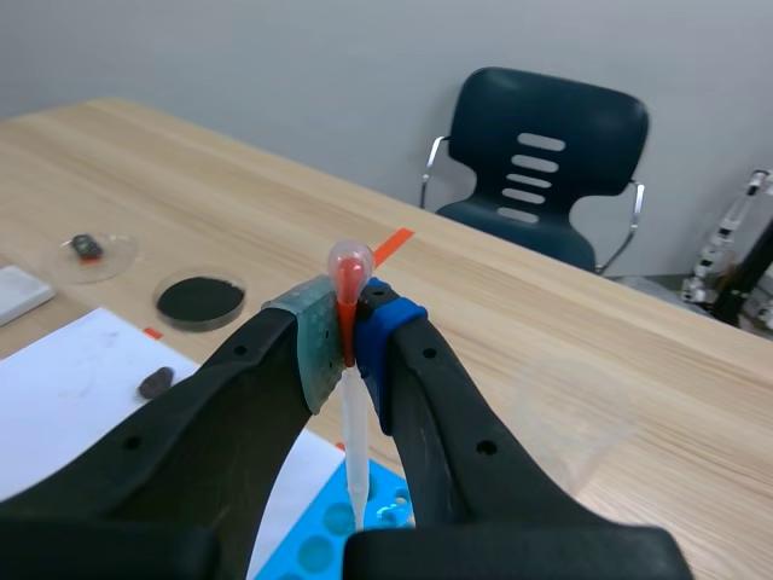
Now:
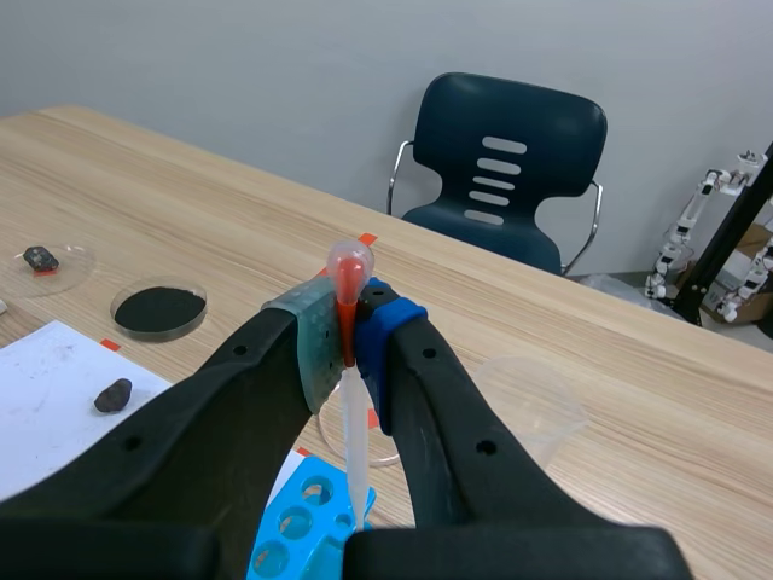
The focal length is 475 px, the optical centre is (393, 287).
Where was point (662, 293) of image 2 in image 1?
[700, 297]
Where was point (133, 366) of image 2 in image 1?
[174, 355]
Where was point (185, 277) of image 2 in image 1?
[224, 268]
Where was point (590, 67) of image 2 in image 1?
[632, 62]
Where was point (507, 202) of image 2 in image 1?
[543, 200]
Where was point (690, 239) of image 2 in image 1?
[732, 242]
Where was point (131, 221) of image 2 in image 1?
[172, 212]
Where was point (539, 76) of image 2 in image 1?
[579, 72]
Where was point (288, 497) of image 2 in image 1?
[331, 493]
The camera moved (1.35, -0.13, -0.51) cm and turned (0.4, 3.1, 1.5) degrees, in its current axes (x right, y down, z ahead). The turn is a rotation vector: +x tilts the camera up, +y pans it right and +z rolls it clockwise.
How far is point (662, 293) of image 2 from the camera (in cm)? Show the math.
Same point in image 1: (700, 297)
Lens distortion: small
Corrected for the turn = (700, 297) rotated by (-0.4, -3.1, -1.5) degrees = (665, 292)
Parallax in x = 665 - 662 = 3 px, too small to triangulate
Estimated depth ≈ 175.1 cm
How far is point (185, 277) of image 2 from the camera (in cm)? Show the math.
Same point in image 1: (224, 268)
Lens distortion: small
Corrected for the turn = (224, 268) rotated by (-0.4, -3.1, -1.5) degrees = (194, 276)
Parallax in x = 194 - 185 = 9 px, too small to triangulate
Estimated depth ≈ 52.5 cm
